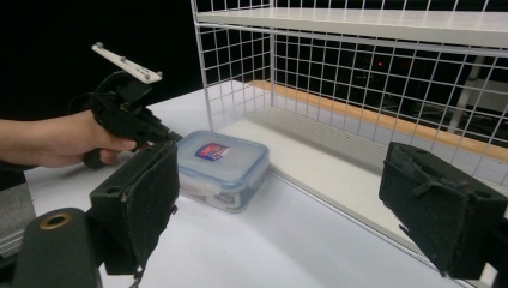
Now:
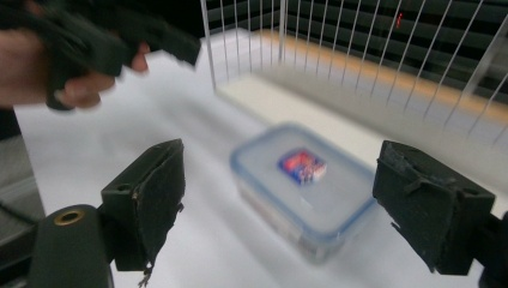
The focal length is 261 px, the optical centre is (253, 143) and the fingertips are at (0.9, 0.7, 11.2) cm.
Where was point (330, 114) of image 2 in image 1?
[321, 155]
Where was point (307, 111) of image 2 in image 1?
[299, 152]
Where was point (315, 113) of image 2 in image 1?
[307, 154]
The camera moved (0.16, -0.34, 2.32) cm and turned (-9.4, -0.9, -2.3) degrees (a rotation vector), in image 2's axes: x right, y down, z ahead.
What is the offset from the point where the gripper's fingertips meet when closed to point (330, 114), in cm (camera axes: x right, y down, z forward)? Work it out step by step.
In image 1: (321, 155)
Lens distortion: small
With the camera's turn undone = (321, 155) rotated by (9.4, 0.9, 2.3) degrees = (326, 115)
Disparity in x = 326 - 330 = -4 px, too small to triangulate
Depth by eye ≈ 35.6 cm
Right of the camera = (x - centre x) * depth / focal length = (330 - 253) * 35.6 / 261 = 10.5 cm
Down from the camera = (y - centre y) * depth / focal length = (114 - 143) * 35.6 / 261 = -4.0 cm
Offset = (right, down, depth) - fingertips = (10.5, -4.0, 35.6) - (0.9, 0.7, 11.2) = (9.6, -4.7, 24.4) cm
Would closing now pinch that exact spot? no
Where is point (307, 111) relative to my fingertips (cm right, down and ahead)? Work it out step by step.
In image 1: (299, 152)
Lens distortion: small
With the camera's turn undone = (299, 152) rotated by (9.4, 0.9, 2.3) degrees = (304, 111)
Disparity in x = 304 - 307 = -3 px, too small to triangulate
Depth by eye ≈ 36.5 cm
Right of the camera = (x - centre x) * depth / focal length = (307 - 253) * 36.5 / 261 = 7.6 cm
Down from the camera = (y - centre y) * depth / focal length = (111 - 143) * 36.5 / 261 = -4.5 cm
Offset = (right, down, depth) - fingertips = (7.6, -4.5, 36.5) - (0.9, 0.7, 11.2) = (6.7, -5.2, 25.3) cm
Would closing now pinch that exact spot? no
